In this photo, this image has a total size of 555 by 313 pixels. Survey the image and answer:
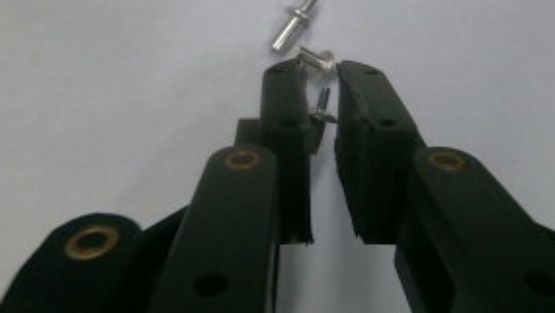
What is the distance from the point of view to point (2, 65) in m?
0.114

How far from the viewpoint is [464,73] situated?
12.4cm

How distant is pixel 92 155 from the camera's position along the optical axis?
11.3cm

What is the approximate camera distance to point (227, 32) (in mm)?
120

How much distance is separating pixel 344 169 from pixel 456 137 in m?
0.043

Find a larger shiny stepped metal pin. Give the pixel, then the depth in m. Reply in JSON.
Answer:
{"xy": [294, 20], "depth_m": 0.122}

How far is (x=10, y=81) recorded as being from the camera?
114mm

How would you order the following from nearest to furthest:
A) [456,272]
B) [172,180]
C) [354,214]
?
[456,272]
[354,214]
[172,180]

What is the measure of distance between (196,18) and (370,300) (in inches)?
3.60

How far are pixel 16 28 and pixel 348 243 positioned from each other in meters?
0.108

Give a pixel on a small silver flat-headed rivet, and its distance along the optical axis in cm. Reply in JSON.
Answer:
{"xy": [317, 55], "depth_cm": 12.0}

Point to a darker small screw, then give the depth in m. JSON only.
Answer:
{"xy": [323, 104], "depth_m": 0.112}

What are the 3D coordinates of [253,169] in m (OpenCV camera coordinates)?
(-0.004, 0.002, 0.076)

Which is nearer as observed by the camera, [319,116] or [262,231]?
[262,231]

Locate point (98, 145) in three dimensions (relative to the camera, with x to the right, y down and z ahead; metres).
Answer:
(-0.047, -0.003, 0.113)

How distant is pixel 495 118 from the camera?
0.404ft

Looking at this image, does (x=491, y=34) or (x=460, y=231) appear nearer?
(x=460, y=231)

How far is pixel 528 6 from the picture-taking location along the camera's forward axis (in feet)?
0.425

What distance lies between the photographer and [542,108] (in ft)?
0.410

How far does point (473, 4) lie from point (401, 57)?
0.101 ft
